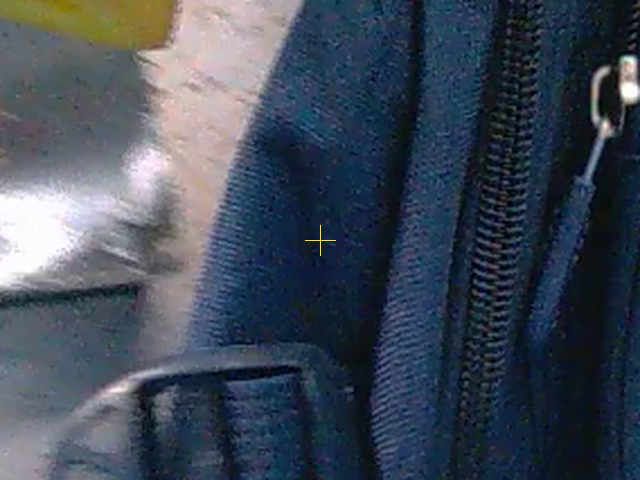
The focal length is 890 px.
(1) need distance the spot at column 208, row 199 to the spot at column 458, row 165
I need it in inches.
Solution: 2.3 in
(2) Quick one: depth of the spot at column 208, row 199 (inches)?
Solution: 7.2 in
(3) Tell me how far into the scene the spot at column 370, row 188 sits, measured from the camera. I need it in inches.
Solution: 6.1 in
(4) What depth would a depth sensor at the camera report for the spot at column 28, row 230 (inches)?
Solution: 6.1 in
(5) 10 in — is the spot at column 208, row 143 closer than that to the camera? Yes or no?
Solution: yes
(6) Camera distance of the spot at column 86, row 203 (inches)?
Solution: 6.3 in
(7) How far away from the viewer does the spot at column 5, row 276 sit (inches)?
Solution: 6.0 in
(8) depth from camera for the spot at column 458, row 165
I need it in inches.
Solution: 5.8 in
